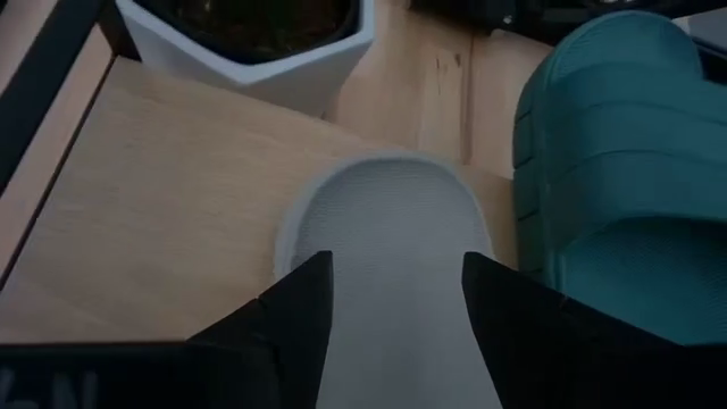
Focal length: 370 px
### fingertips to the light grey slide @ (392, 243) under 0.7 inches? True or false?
False.

